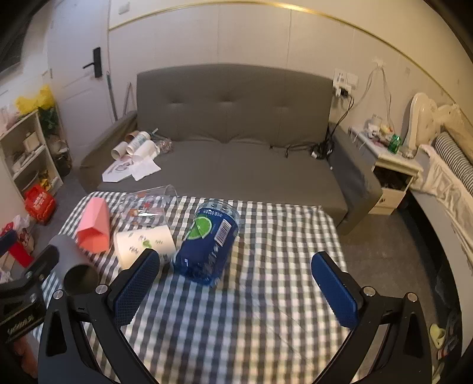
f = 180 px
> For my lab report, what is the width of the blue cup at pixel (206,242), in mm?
about 60 mm
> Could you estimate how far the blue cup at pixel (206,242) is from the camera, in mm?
about 215 mm
